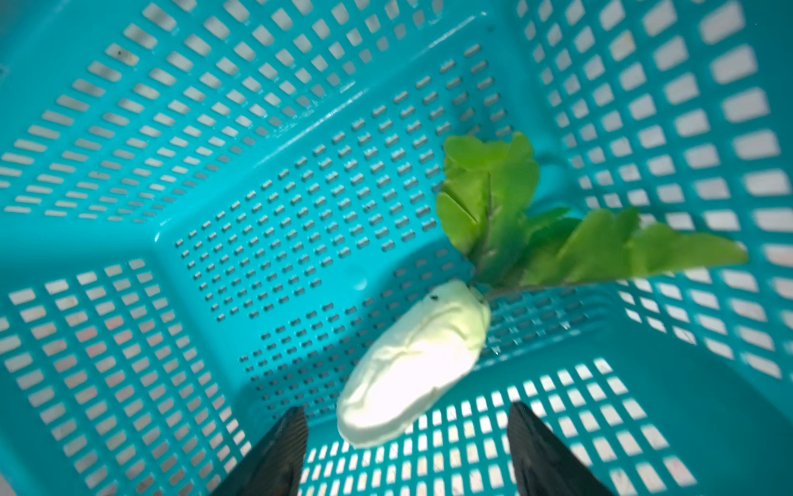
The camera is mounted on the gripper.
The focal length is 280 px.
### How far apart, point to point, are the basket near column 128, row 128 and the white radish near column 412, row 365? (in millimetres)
About 179 mm.

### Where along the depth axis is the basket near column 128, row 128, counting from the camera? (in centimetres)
About 13.6 cm.

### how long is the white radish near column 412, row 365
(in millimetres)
About 110 mm.

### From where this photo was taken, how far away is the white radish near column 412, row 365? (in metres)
About 0.149 m.

